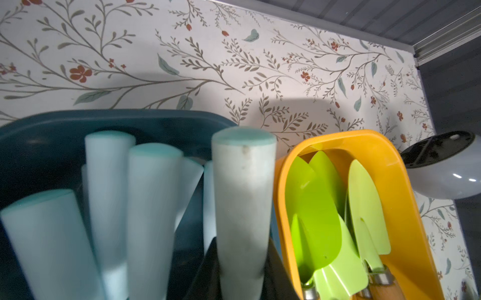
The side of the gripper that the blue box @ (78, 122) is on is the left.
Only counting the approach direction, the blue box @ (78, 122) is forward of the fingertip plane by 28 mm.
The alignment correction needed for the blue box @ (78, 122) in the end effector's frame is 90 mm left and 58 mm up.
